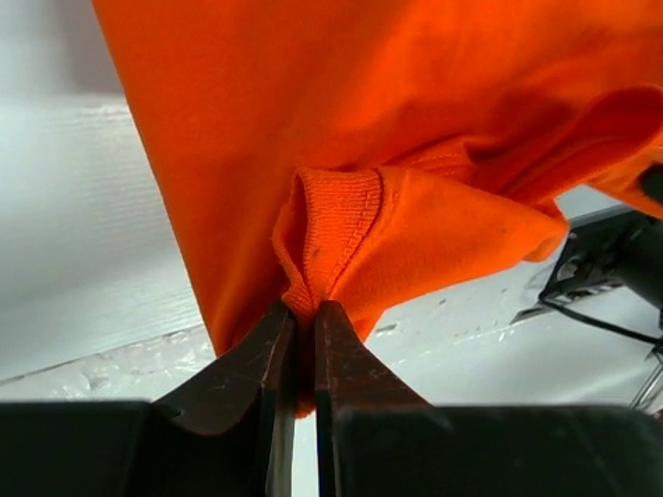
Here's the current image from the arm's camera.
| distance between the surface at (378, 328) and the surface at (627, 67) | 0.225 meters |
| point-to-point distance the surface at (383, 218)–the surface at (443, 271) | 0.031 meters |
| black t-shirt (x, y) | Can't see any black t-shirt |
